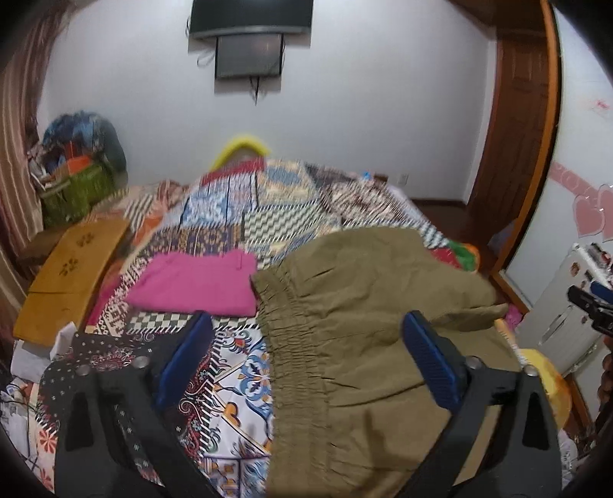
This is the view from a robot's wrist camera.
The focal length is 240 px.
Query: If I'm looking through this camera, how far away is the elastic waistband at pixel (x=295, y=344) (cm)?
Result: 26.1
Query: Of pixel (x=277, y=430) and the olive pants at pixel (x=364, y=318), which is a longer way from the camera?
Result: olive pants at pixel (x=364, y=318)
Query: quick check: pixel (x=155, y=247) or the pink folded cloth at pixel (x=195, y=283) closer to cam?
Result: pink folded cloth at pixel (x=195, y=283)
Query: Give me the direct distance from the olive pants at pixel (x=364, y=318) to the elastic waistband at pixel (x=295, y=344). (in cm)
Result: 9.6
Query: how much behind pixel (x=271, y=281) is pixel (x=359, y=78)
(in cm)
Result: 90.4
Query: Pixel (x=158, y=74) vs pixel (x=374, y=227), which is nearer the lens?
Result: pixel (x=374, y=227)
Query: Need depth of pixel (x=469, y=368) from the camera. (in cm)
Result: 6.2
